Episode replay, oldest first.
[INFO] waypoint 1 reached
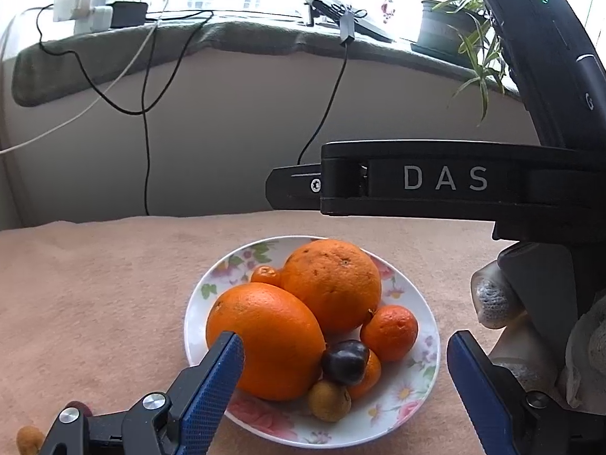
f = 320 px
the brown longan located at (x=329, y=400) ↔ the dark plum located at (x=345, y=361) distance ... 2.5 cm
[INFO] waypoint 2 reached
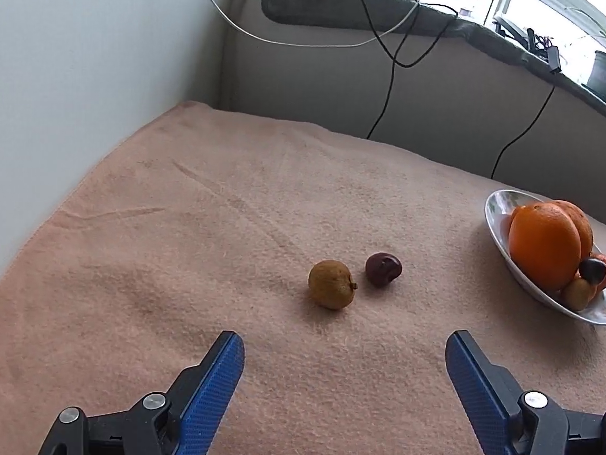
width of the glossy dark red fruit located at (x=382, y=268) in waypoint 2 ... 2.5 cm
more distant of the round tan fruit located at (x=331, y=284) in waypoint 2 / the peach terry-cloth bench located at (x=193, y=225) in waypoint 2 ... the peach terry-cloth bench
